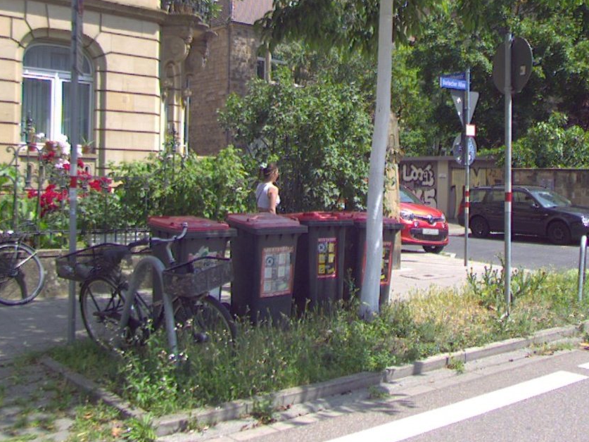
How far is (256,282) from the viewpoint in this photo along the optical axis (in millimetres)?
6361

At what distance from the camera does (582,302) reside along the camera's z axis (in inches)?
333

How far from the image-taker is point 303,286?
695 cm

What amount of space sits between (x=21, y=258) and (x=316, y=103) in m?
4.72

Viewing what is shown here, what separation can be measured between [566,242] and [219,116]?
1119 cm

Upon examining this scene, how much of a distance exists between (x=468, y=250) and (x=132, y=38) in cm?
867

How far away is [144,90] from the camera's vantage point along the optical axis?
14.8m

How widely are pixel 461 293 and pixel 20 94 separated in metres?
9.70

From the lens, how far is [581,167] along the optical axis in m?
21.6

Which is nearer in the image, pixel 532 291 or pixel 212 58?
pixel 532 291

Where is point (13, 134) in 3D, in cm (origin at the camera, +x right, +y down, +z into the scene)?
(-530, -158, 1321)

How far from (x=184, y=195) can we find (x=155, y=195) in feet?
1.25

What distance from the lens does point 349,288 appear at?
7344 mm

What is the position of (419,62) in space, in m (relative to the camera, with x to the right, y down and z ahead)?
(5.68, -6.90, 31.19)

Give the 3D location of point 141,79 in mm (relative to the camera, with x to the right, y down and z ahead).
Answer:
(-3232, -2891, 14695)

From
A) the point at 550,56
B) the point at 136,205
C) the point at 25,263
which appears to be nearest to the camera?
the point at 25,263

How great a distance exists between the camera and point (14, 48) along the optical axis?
42.9 feet

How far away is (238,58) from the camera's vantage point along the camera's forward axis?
37183mm

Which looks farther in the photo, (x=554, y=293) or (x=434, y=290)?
(x=554, y=293)

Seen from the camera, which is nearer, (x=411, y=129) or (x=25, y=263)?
(x=25, y=263)

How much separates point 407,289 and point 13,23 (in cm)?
926

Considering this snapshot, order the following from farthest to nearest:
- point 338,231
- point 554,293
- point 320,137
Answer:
point 320,137, point 554,293, point 338,231

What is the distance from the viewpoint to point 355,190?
37.0 ft
